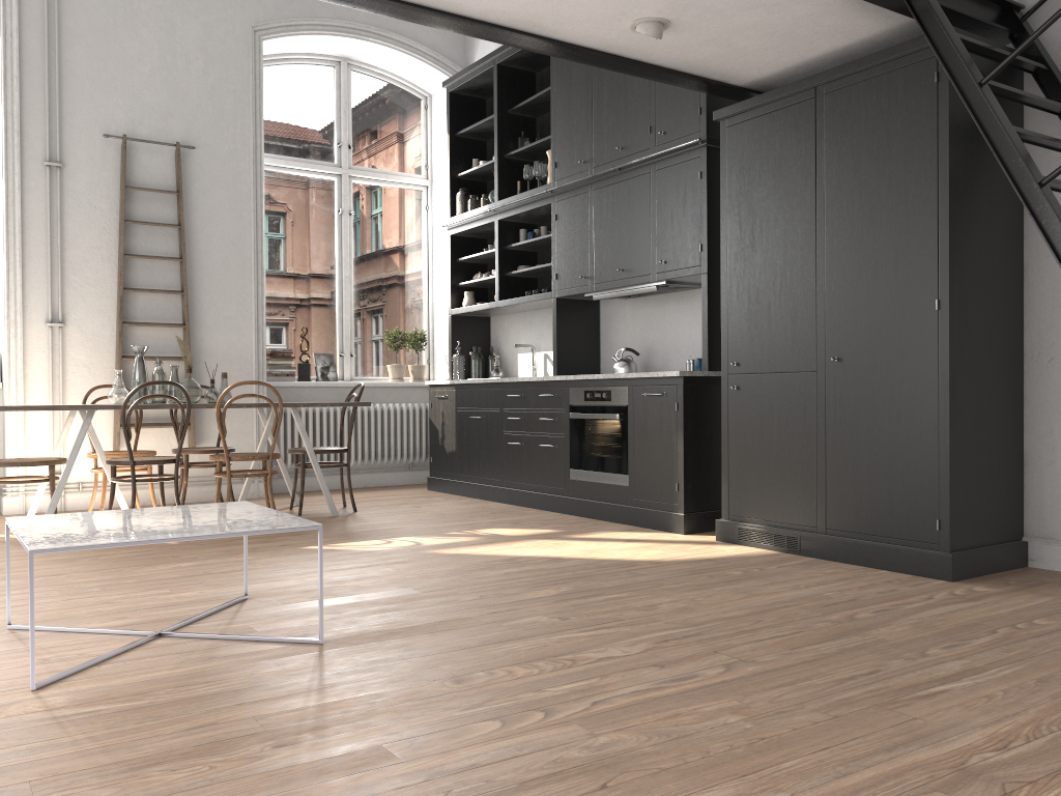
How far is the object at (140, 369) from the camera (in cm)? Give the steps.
Opposite edges: (133, 345), (135, 388)
Physical size ≈ 29.1 cm
Size in pixels = √((135 - 133)² + (388 - 345)²) = 43 px
Focal length ≈ 920 px
Depth = focal length × physical size / size in pixels = 920 × 29.1 / 43 = 622.6 cm
